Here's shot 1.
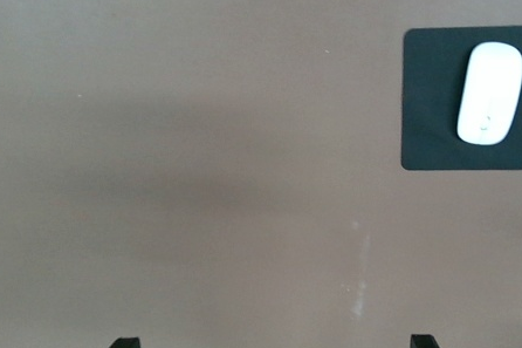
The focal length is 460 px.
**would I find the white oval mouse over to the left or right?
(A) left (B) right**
(B) right

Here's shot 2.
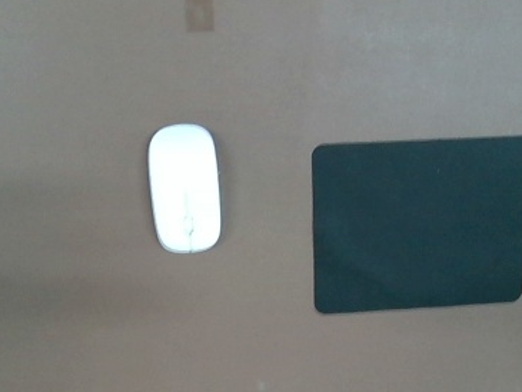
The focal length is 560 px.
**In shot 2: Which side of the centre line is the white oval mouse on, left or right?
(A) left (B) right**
(A) left

